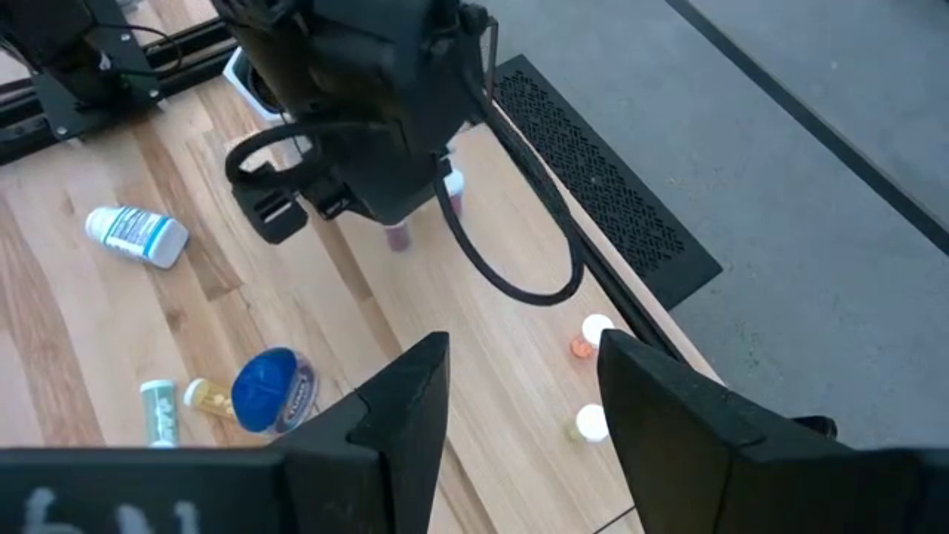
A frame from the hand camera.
<question>What's the grasp width for the labelled white bottle @ 143,235?</question>
<answer>Approx. 5 cm</answer>
